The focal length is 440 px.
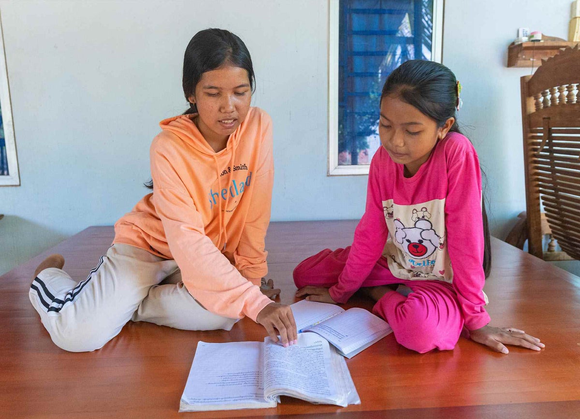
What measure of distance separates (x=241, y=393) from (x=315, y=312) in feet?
1.49

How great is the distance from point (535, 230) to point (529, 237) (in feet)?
0.22

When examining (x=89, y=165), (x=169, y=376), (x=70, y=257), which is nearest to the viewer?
(x=169, y=376)

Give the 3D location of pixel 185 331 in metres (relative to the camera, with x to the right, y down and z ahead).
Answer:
(-0.32, 0.38, 1.37)

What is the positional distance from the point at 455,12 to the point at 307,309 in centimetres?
184

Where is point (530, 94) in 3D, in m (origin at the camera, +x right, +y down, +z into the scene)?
(1.18, -0.56, 2.17)

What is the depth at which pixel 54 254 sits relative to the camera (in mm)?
1723

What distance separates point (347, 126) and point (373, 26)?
54 cm

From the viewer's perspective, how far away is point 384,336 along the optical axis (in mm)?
1297

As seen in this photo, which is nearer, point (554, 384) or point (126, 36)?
point (554, 384)

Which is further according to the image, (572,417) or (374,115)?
(374,115)

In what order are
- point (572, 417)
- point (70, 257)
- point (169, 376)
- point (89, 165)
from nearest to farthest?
1. point (572, 417)
2. point (169, 376)
3. point (70, 257)
4. point (89, 165)

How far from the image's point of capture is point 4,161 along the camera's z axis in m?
2.32

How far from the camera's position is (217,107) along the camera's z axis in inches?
49.1

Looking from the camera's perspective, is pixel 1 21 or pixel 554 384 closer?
pixel 554 384

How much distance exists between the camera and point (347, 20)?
2318 mm

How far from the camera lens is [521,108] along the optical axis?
7.47 feet

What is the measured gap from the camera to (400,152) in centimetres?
120

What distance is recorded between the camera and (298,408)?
38.2 inches

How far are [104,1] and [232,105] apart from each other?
4.76 feet

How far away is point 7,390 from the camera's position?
1056 mm

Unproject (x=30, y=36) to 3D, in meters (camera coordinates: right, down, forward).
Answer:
(-1.30, -0.87, 2.21)

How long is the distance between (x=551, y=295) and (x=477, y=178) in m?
0.66
